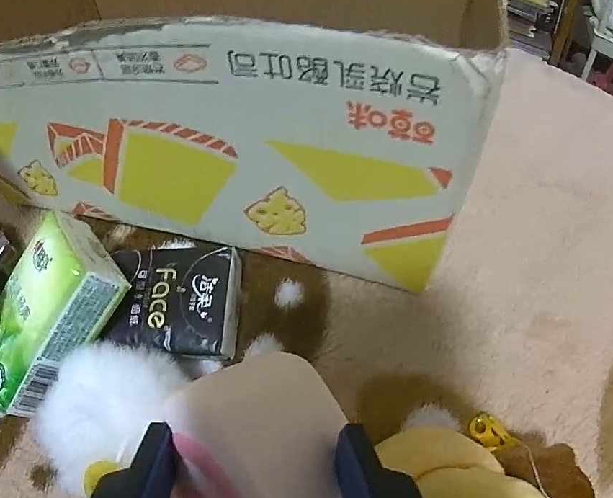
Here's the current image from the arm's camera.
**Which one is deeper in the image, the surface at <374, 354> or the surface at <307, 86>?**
The surface at <374, 354>, I'd say.

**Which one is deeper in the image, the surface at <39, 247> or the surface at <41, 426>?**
The surface at <39, 247>, I'd say.

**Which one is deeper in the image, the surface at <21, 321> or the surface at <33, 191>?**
The surface at <33, 191>, I'd say.

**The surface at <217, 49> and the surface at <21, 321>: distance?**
My estimate is 122 mm.

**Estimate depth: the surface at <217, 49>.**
The depth is 111 mm.

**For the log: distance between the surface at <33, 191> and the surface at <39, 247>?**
I'd say 72 mm.

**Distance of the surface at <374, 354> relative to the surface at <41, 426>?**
Estimated: 130 mm.

